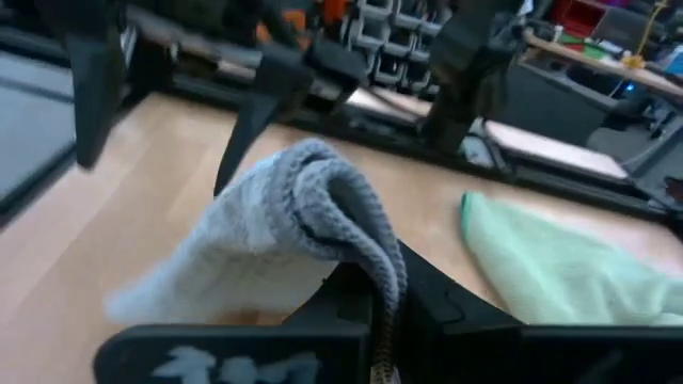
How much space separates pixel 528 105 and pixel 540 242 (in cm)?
168.2

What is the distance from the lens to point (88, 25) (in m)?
0.154

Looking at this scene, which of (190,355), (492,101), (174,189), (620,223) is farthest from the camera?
(620,223)

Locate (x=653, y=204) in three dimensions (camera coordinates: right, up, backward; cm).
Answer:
(44.8, -1.5, -49.4)

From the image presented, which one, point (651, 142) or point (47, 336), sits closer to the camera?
point (47, 336)

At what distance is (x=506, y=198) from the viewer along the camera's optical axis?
0.432m

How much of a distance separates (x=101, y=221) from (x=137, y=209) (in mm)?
25

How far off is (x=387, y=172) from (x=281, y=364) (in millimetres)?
378

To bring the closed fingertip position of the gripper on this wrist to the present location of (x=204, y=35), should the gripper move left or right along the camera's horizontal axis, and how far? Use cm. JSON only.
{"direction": "left", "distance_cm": 8.5}

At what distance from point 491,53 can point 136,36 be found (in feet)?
1.179

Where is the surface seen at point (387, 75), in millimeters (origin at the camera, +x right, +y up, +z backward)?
(262, 700, -2034)

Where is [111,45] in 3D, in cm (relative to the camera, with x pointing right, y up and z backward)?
(-11.2, 7.2, -16.5)

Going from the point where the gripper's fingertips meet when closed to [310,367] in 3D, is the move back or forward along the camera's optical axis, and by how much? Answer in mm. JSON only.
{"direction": "back", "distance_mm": 73}

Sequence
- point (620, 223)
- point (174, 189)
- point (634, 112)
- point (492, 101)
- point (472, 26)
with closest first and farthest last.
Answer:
point (174, 189) → point (472, 26) → point (492, 101) → point (620, 223) → point (634, 112)

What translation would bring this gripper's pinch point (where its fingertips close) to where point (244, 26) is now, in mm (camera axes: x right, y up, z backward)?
(-64, 110, -78)

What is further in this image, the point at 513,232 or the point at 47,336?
the point at 513,232

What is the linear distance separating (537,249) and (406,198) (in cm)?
14.0

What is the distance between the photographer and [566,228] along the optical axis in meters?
0.387

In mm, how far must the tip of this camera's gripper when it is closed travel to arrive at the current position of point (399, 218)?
248

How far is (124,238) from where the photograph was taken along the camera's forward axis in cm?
25.3

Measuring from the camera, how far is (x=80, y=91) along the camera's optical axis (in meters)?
0.156

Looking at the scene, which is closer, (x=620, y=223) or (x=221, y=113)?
(x=221, y=113)

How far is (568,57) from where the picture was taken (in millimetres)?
1873

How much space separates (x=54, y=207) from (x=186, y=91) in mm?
194

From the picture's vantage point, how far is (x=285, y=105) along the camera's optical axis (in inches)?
7.97

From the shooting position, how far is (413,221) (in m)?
0.354

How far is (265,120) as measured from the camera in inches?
7.61
